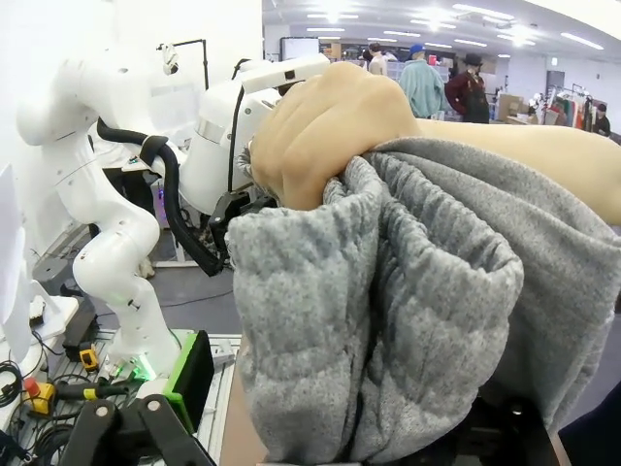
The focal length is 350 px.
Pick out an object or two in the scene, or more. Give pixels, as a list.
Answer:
- waistband (388, 290)

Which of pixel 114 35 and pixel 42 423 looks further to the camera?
pixel 114 35

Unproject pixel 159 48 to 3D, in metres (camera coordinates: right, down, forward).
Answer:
(-1.073, -1.378, 2.069)

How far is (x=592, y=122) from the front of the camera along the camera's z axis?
356.3 cm

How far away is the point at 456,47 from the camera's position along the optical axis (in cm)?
534.0

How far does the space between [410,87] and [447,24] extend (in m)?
3.14

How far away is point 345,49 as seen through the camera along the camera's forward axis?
18.236 ft

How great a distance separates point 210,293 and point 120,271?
5.466 ft

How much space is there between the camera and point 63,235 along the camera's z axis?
8.958 ft

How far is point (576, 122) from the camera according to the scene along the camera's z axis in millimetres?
3471

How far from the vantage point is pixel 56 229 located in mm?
2637

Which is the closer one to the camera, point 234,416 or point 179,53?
point 234,416

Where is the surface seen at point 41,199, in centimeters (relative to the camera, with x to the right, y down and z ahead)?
(-232.9, -37.3, 239.1)

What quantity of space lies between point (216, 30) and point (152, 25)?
0.78 meters

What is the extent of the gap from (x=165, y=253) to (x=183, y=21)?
2.65 metres

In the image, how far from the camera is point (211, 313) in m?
2.09

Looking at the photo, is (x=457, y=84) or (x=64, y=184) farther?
(x=457, y=84)

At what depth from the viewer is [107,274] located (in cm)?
59.4
